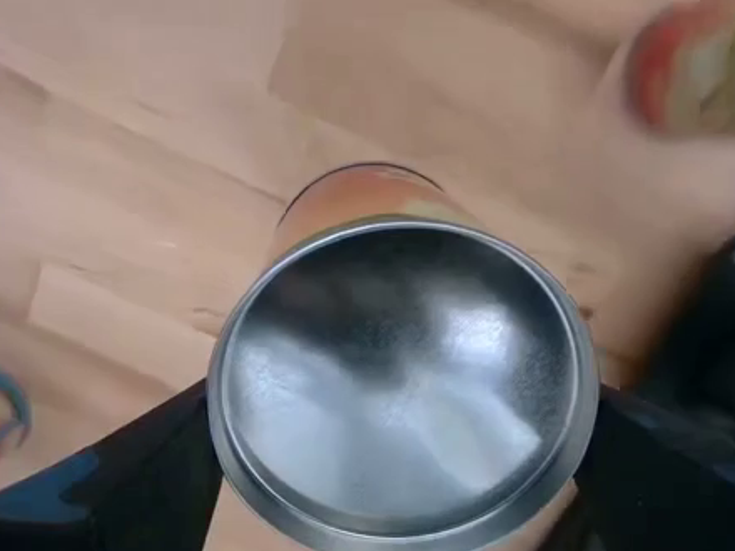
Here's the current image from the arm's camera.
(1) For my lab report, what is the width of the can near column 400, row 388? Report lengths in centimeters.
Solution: The can near column 400, row 388: about 6.4 cm.
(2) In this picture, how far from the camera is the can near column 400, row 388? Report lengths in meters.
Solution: Roughly 0.095 m.
